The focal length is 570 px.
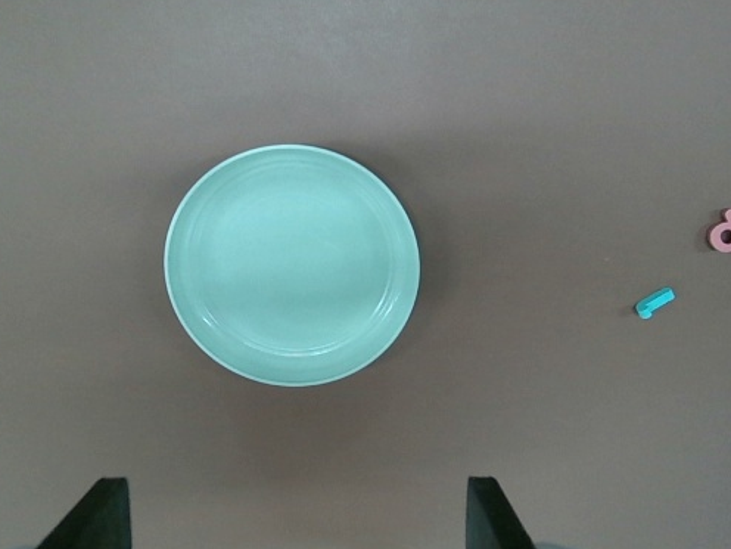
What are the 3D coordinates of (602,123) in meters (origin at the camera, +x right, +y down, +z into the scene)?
(0.179, -0.115, 0.442)

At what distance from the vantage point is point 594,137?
17.52 inches

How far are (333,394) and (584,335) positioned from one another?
0.221 m

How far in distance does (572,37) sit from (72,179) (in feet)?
1.289

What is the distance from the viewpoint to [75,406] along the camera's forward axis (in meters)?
0.494

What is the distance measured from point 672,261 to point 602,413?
0.480ft

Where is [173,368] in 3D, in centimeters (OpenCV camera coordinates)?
(-16.7, 8.1, 48.7)

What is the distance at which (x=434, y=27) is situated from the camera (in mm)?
415

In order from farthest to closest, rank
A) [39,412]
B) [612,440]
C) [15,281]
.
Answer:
[612,440] → [39,412] → [15,281]

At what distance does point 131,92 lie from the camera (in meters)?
0.417

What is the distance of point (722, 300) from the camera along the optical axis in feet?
1.612

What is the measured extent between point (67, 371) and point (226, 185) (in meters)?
0.223

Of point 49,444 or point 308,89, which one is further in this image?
point 49,444

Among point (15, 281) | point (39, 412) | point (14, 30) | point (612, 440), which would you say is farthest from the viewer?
point (612, 440)

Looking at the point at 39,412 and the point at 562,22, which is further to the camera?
the point at 39,412

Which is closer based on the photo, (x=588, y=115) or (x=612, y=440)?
(x=588, y=115)

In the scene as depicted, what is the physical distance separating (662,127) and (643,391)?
0.227m

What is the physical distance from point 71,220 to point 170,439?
8.30 inches

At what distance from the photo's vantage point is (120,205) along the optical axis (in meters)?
0.443

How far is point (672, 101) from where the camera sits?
43.9 centimetres

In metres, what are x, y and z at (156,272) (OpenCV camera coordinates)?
(-0.172, -0.002, 0.461)

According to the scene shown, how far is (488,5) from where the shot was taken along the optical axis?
41.2cm

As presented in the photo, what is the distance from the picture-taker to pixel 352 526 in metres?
0.545
